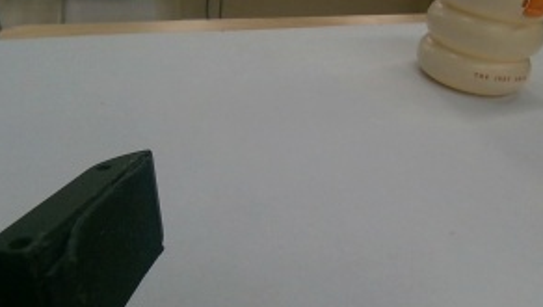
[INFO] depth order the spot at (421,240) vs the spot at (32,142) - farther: the spot at (32,142)
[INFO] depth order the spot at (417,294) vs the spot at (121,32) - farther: the spot at (121,32)
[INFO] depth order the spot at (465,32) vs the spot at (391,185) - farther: the spot at (465,32)
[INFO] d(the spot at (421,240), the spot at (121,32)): 37.8 centimetres
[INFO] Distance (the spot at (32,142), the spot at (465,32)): 31.8 centimetres
